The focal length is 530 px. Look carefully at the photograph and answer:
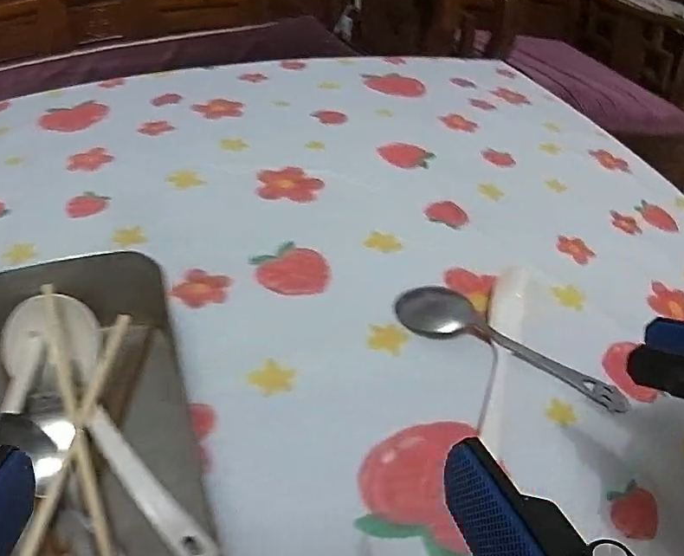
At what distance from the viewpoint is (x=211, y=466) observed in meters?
0.24

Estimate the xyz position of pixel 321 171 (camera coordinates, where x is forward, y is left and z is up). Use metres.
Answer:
(0.451, 0.016, 0.091)

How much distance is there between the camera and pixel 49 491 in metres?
0.19

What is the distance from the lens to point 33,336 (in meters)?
0.25

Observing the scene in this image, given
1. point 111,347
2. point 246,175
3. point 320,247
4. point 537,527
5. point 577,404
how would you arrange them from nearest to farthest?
point 537,527 → point 111,347 → point 577,404 → point 320,247 → point 246,175

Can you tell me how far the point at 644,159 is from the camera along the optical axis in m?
1.08

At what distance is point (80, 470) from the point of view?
0.644 feet

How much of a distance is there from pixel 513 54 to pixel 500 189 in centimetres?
86.8

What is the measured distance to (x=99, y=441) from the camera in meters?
0.21

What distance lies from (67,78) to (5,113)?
449mm

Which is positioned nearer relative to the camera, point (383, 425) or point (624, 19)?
point (383, 425)

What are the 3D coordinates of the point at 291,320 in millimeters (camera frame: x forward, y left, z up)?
(315, 30, -25)

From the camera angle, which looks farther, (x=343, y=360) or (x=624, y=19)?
(x=624, y=19)

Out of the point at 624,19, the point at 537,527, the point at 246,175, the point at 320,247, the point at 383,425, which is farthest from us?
the point at 624,19

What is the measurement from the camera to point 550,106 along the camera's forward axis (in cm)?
65.6

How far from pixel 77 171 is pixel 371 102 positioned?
32.8 centimetres

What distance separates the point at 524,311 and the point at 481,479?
10.20 inches

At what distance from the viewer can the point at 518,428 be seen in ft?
0.89

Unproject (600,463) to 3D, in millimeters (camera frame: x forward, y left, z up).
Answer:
(258, -147, -98)

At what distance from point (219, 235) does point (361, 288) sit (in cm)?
10.9

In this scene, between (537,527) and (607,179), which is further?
(607,179)

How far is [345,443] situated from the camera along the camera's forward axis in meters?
0.26

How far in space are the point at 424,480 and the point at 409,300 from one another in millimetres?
122
